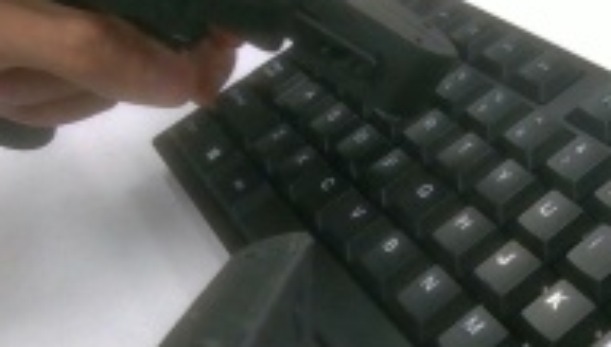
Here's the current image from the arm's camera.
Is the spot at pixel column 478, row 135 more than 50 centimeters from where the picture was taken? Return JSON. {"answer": false}
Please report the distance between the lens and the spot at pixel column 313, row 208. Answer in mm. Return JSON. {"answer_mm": 218}
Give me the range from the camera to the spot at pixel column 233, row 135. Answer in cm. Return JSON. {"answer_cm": 26.7}
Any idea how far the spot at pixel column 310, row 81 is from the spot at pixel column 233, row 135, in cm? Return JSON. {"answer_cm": 3.5}
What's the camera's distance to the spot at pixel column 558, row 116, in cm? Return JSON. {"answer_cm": 20.5}
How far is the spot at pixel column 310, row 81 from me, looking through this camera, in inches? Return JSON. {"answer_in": 10.6}
